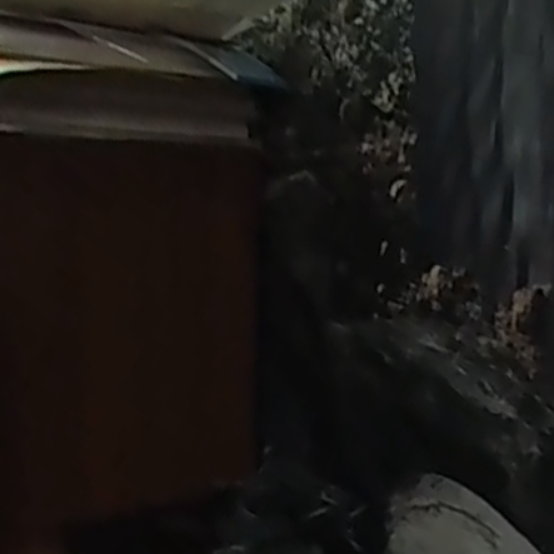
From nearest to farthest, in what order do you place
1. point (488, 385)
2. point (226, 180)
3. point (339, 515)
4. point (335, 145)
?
point (488, 385), point (339, 515), point (335, 145), point (226, 180)

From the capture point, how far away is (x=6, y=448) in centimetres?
84.2

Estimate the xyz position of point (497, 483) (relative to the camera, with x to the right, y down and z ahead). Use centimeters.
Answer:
(19.7, 18.5, 74.7)

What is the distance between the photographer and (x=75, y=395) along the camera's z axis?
0.932 m

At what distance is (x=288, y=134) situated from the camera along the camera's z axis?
3.264ft

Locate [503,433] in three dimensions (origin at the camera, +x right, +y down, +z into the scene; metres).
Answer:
(0.200, 0.138, 0.738)

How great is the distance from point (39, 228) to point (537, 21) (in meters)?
0.526

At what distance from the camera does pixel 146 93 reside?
93.1 centimetres

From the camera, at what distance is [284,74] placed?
100.2 centimetres

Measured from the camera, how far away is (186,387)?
1.067m

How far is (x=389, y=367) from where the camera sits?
0.863m

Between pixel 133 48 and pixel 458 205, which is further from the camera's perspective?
pixel 133 48

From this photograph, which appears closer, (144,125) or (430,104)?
(430,104)

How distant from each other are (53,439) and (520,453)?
489 millimetres

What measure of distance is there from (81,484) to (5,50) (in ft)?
1.556

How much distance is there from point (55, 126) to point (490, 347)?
1.650ft

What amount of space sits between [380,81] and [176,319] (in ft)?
1.268

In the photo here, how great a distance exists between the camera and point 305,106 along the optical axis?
0.964 metres

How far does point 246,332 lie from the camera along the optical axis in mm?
1118

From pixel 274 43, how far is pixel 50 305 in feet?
1.322

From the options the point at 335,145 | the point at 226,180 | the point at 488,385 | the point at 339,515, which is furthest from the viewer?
the point at 226,180

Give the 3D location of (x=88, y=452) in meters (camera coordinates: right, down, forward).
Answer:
(-0.216, 0.201, 0.955)

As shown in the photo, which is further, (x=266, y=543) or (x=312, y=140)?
(x=312, y=140)
